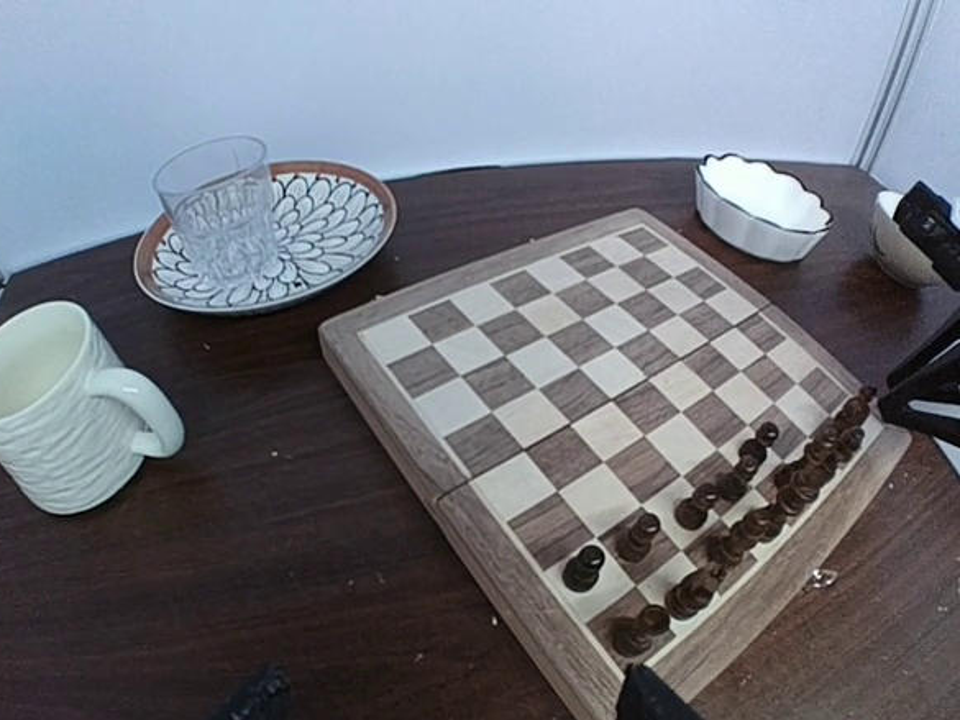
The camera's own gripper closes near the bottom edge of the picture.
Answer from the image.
sideways move to the patterned plate at 333,212 ... Left 10.3 centimetres.
L/R of the small brown pawn at 691,512 w.r.t. gripper ... Right.
required vertical gripper shift to the patterned plate at 333,212, wrist frame ... Up 5.8 centimetres.
lateral correction for the board at 553,389 ... Right.
